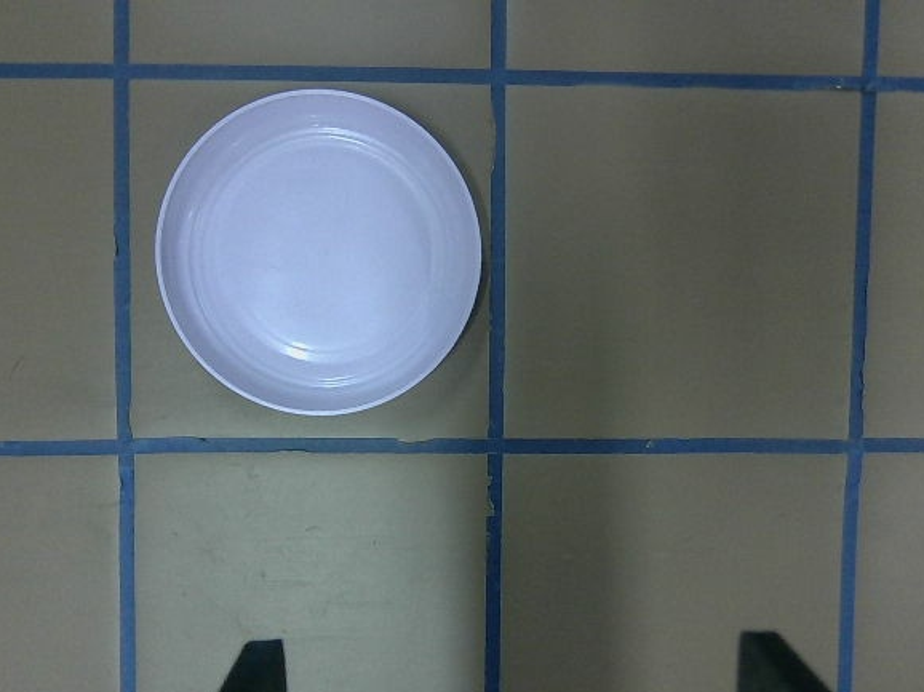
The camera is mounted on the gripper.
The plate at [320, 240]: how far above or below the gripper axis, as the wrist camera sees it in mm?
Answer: Up 115 mm.
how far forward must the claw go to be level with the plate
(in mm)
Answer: 332 mm.
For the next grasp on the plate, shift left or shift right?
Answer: Left.
